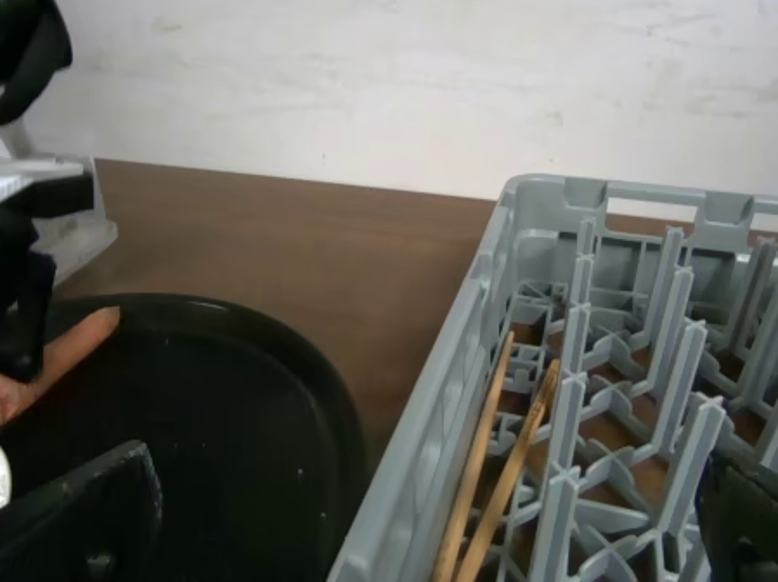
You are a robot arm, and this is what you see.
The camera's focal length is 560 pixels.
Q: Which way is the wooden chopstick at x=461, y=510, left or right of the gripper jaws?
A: right
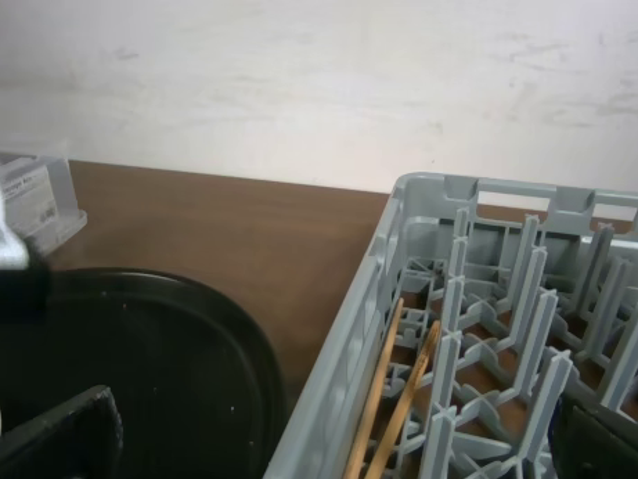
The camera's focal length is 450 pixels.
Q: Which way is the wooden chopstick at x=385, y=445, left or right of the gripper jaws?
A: right
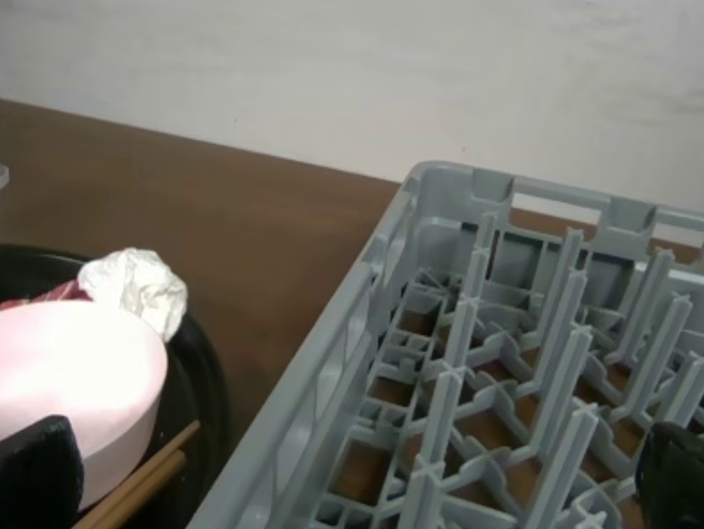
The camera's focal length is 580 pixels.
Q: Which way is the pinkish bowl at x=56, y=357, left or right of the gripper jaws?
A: left
